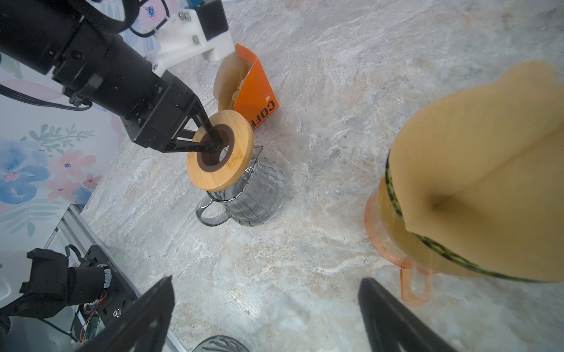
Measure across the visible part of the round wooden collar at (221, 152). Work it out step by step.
True size: about 9.5 cm
Opposite edges: (200, 188), (243, 117)
Apparent size = sqrt((243 - 200)^2 + (188 - 117)^2) = 83 px
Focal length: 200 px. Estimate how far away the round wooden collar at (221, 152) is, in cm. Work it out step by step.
Depth = focal length * true size / apparent size = 200 * 9.5 / 83 = 22.9 cm
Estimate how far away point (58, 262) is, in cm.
33.6
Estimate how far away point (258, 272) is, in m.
0.300
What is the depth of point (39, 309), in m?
0.305
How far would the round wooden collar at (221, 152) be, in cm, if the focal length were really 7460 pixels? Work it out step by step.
Depth = focal length * true size / apparent size = 7460 * 9.5 / 83 = 853.9 cm
